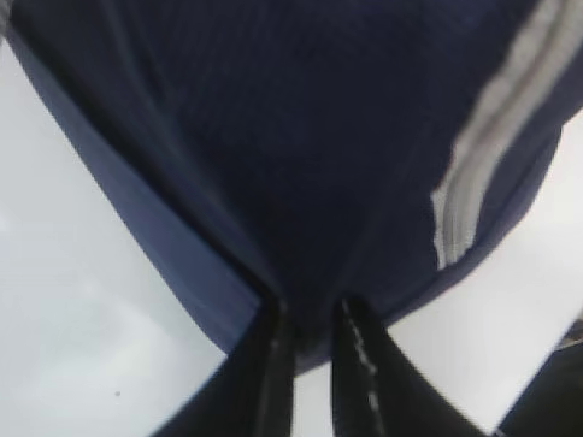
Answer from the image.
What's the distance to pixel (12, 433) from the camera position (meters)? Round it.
Roughly 0.27 m from the viewpoint.
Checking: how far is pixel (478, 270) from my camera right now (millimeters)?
Maybe 283 mm.
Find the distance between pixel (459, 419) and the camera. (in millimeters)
78 mm from the camera.
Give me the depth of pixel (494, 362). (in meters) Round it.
About 0.27 m from the camera.
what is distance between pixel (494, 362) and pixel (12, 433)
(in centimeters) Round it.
Somewhere around 22 cm.
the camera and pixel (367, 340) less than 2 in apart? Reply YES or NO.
NO
